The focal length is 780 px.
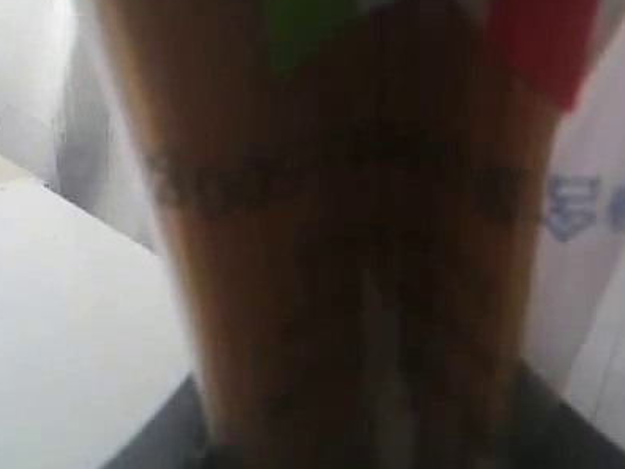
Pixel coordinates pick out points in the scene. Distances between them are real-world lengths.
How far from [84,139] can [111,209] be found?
0.383 ft

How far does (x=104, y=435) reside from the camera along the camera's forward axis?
686 millimetres

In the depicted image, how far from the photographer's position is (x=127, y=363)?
30.65 inches

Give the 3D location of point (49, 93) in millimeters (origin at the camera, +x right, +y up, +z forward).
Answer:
(-421, 227, 1261)

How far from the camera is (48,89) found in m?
1.26

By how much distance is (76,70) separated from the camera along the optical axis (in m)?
1.19

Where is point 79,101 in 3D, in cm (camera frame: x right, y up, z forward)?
(-35.9, 20.5, 120.9)

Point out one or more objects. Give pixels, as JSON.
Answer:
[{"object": "blurred spaghetti packet", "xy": [344, 201]}]

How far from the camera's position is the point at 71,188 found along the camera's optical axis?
1.29 meters

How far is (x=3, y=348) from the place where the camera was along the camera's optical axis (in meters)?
0.78

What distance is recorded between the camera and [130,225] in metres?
1.20

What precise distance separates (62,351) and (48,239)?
251 millimetres

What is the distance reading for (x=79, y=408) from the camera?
0.71 metres

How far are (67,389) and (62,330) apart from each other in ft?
0.33

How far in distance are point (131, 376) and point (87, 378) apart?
40 mm
